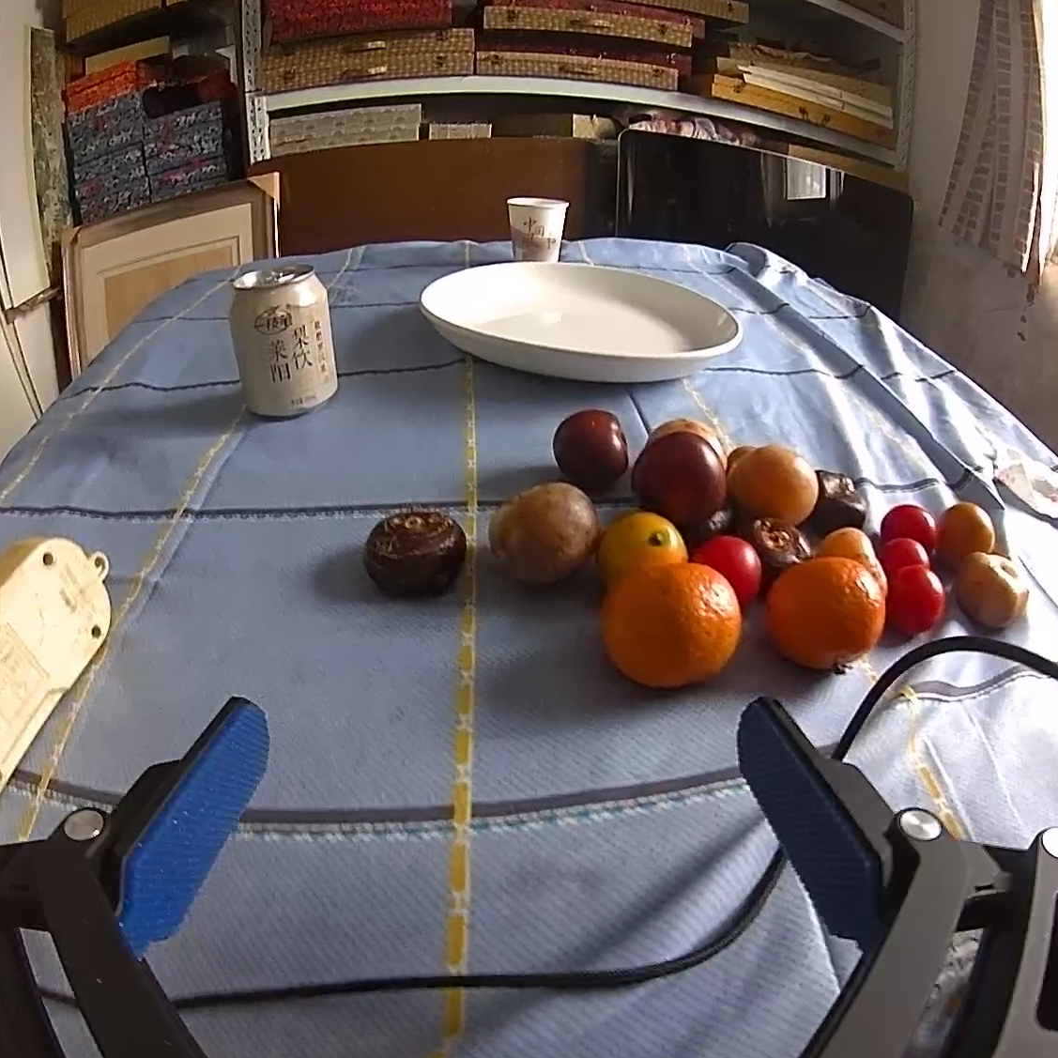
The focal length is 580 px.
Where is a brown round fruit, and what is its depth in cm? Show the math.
Location: (679, 469)
Opposite edges: (639, 456), (725, 499)
Apparent size = √((725 − 639)² + (499 − 456)²) = 96 px
Actual size ≈ 4.1 cm
Depth = focal length × actual size / apparent size = 580 × 4.1 / 96 = 24.8 cm
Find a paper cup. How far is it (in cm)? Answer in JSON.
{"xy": [538, 219], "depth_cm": 59.8}
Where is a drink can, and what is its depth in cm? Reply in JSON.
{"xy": [277, 316], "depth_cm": 30.7}
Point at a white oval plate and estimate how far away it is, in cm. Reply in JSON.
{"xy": [564, 321], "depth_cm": 47.9}
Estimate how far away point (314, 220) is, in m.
1.260
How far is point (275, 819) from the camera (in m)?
0.147
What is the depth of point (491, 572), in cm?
24.5
